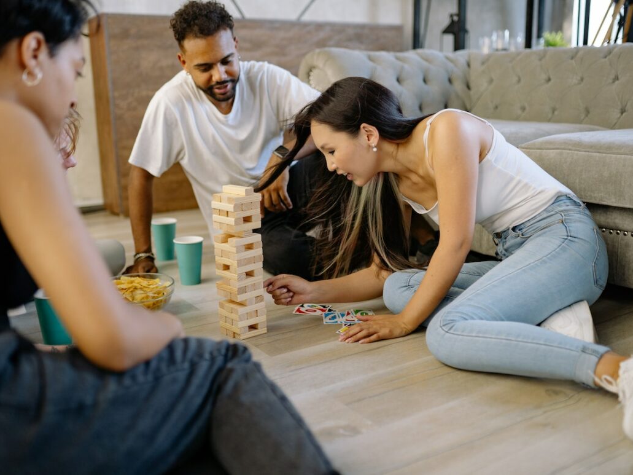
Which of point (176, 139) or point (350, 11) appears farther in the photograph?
point (350, 11)

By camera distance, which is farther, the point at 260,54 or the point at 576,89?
the point at 260,54

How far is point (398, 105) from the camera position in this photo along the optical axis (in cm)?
180

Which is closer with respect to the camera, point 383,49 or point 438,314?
point 438,314

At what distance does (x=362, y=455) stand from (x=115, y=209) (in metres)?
2.87

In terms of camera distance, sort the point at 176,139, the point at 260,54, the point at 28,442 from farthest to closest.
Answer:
the point at 260,54, the point at 176,139, the point at 28,442

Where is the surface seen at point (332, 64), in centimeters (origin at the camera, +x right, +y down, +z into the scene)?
(7, -80, 304)

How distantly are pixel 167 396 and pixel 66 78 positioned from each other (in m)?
0.47

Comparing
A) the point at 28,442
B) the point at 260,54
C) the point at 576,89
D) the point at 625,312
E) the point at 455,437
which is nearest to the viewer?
the point at 28,442

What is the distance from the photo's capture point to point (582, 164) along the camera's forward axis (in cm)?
201

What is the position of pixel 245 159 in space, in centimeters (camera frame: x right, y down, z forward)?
(-27, -30, 251)

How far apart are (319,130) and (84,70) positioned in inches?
98.2

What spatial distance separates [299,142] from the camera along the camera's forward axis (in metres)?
1.96

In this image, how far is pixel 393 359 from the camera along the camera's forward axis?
1644 mm

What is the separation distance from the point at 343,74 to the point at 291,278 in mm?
1357

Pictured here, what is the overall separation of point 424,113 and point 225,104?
121cm

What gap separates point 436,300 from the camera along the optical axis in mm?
1696

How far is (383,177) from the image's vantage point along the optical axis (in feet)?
6.50

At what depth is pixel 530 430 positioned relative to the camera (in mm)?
1282

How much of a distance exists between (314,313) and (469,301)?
1.86 feet

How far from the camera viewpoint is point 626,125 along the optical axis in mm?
2817

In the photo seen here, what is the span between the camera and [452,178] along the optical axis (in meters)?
1.62

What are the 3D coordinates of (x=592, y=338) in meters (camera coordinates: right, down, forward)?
(0.65, 0.24, 1.56)
